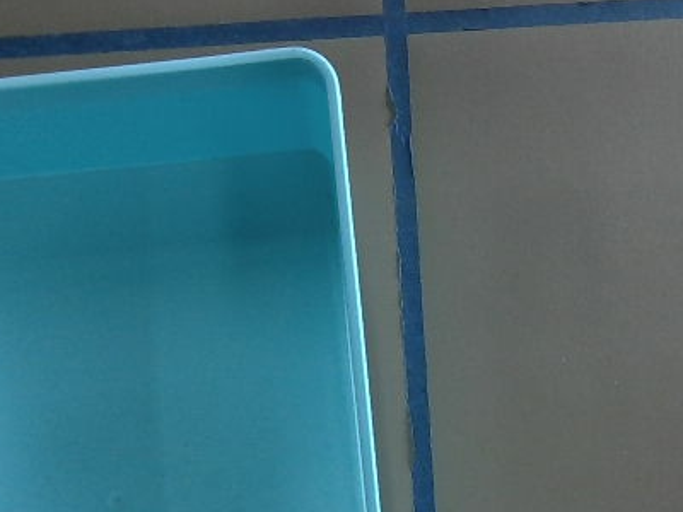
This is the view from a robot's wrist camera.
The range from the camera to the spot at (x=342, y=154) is 10 inches.
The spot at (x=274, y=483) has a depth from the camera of 14 inches.
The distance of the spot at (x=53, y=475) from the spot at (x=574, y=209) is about 11 inches.
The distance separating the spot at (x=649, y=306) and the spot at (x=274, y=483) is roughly 8 inches.
